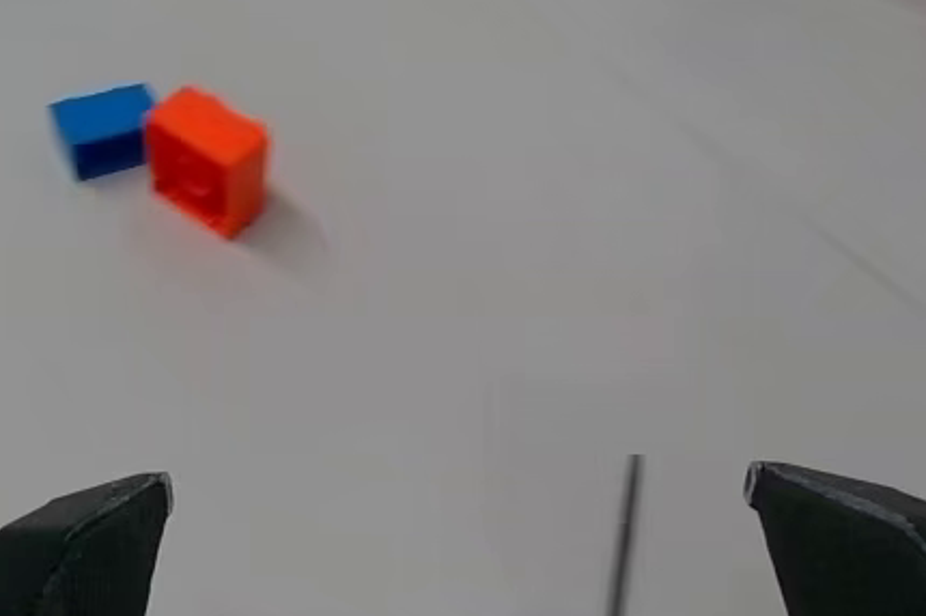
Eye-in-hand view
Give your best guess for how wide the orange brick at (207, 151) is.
Approx. 3.9 centimetres
